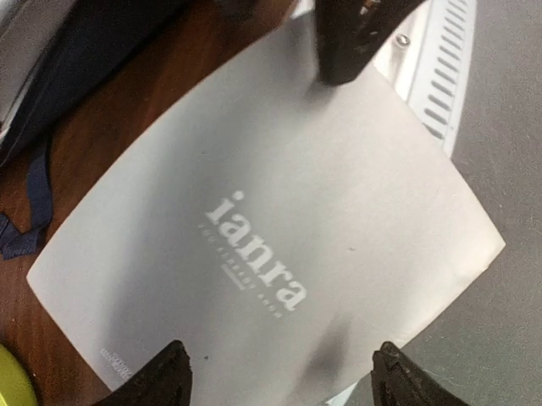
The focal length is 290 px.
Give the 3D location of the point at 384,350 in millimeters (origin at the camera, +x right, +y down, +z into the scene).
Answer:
(36, 47, 85)

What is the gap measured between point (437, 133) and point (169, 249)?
0.543 feet

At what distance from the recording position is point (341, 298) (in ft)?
0.394

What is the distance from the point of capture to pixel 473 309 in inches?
6.03

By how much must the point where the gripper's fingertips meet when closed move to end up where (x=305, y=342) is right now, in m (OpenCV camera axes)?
(0.011, 0.007, 0.027)

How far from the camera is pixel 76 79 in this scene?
0.412 feet

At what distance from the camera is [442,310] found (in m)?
0.117

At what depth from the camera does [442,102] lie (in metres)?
0.155

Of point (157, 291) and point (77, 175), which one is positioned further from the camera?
point (77, 175)

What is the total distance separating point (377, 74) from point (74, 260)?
175 millimetres

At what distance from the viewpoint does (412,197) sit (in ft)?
0.390

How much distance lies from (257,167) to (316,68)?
0.053 meters

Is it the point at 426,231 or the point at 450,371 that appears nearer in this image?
the point at 426,231

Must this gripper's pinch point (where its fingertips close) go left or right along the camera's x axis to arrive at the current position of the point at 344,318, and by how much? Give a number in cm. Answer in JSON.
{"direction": "right", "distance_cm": 2.9}

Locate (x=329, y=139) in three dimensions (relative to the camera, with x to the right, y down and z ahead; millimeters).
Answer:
(22, -31, 119)

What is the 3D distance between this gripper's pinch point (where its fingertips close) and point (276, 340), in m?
0.028

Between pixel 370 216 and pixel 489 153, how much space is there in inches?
4.55

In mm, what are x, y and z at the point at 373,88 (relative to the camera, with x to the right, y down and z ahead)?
(44, -57, 118)

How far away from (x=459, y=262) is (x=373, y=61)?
0.420ft

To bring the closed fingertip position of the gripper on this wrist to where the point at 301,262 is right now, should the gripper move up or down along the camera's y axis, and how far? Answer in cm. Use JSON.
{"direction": "up", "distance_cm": 3.1}

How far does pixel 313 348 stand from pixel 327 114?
0.345ft

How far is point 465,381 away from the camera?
6.02 inches

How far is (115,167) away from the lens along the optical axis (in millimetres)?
117

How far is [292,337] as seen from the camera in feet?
0.395

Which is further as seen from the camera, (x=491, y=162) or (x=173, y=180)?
(x=491, y=162)
